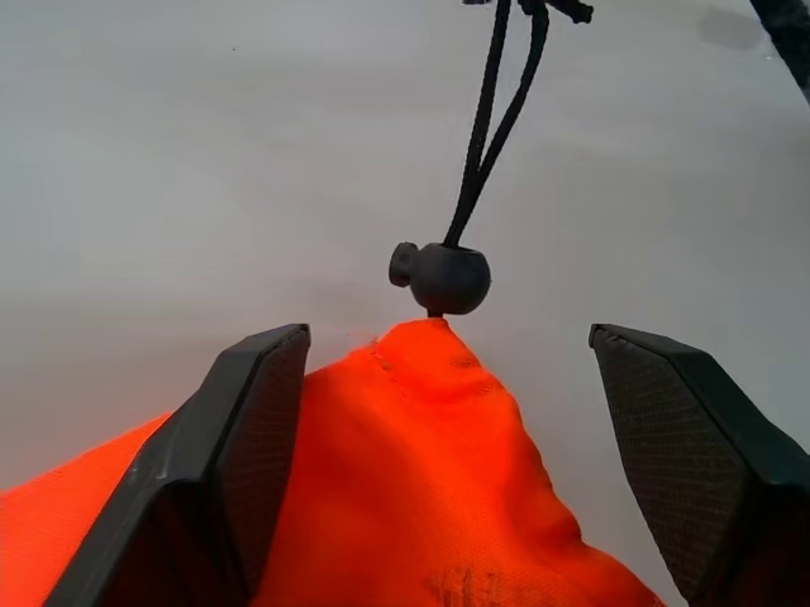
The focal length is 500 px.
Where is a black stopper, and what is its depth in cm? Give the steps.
Location: (448, 278)
Opposite edges: (390, 279), (490, 279)
Size in the image = 490 - 390 = 100 px
True size ≈ 2.1 cm
Distance from the camera = focal length * true size / size in the image = 500 * 2.1 / 100 = 10.5 cm
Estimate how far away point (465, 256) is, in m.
0.101
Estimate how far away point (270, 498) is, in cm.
7.5
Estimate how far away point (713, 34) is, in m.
0.324
